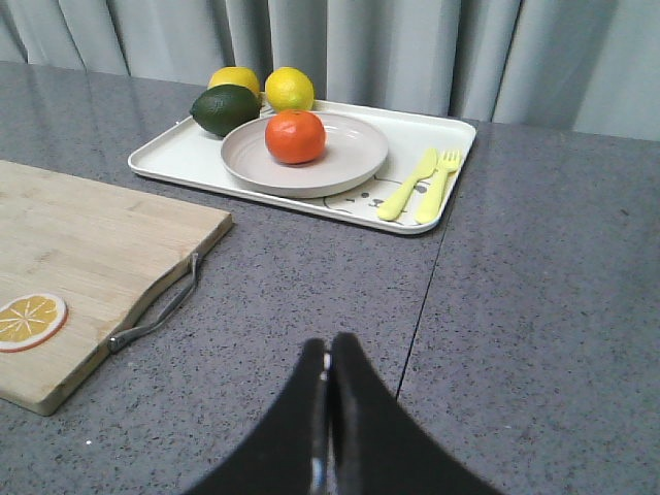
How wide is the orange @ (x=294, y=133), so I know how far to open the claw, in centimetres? 6.9 centimeters or so.
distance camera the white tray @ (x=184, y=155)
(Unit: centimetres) Maybe 63.9 centimeters.
